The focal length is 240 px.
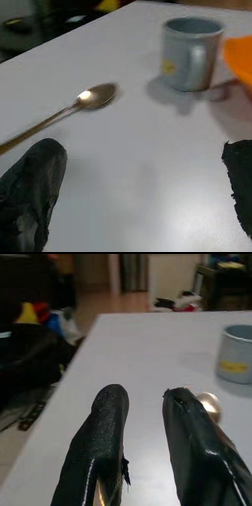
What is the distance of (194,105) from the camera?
1.027ft

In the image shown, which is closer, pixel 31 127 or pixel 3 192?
pixel 3 192

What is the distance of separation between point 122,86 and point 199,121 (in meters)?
0.124

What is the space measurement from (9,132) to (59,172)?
22.1 centimetres

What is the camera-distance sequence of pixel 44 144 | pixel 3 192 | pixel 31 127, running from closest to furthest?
pixel 3 192 < pixel 44 144 < pixel 31 127

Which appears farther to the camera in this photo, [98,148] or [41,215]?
[98,148]

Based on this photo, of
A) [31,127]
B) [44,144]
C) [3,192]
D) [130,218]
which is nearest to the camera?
[3,192]

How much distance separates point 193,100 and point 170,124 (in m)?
0.060

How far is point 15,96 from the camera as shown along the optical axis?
0.348m

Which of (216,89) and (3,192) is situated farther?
(216,89)

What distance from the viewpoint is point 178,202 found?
0.210m

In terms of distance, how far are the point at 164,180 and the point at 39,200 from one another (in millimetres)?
168

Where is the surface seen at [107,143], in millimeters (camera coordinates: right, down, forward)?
(-21, 19, 268)

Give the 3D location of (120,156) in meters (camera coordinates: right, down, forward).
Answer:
(-0.006, 0.032, 0.252)

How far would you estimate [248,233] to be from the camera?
0.084 meters

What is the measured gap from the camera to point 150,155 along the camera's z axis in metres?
0.252

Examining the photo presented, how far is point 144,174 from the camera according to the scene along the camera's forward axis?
23.4 cm

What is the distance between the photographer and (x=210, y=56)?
306 millimetres

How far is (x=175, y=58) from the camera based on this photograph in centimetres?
30.4

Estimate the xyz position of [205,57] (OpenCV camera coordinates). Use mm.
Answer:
(97, -84, 300)

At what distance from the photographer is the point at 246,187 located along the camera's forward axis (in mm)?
83

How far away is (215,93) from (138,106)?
108 mm

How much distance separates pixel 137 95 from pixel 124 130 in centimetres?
7.4
